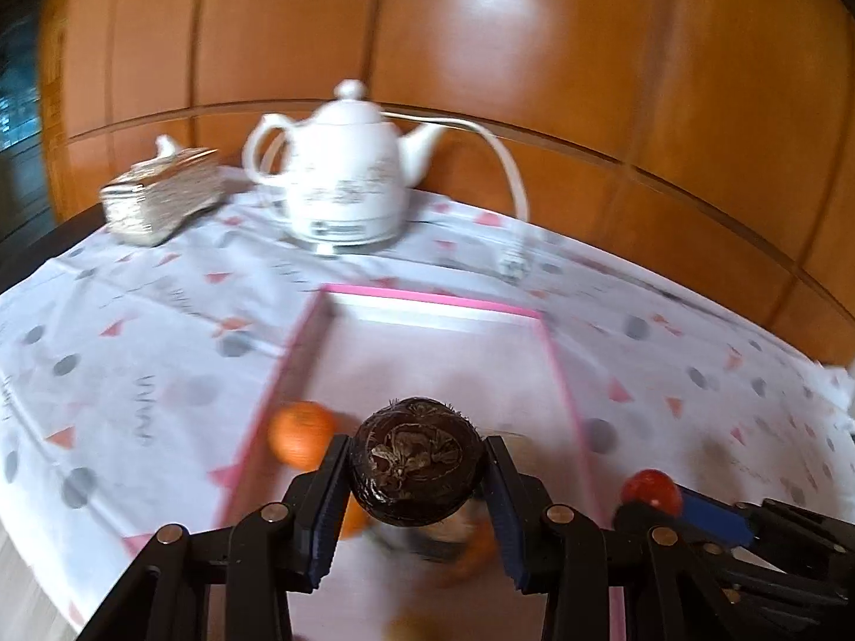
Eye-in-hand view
With the wrist camera held in place, toward which side should the woven box @ (x=163, y=206) be moved to centre it horizontally in the image?
right

From the camera's view, compared with the white kettle @ (x=351, y=185), is the woven box @ (x=163, y=206) right or left?
left

Left or right: which way does the dark brown hairy fruit @ (x=416, y=471) travel to reach the woven box @ (x=163, y=206) in this shot?
left

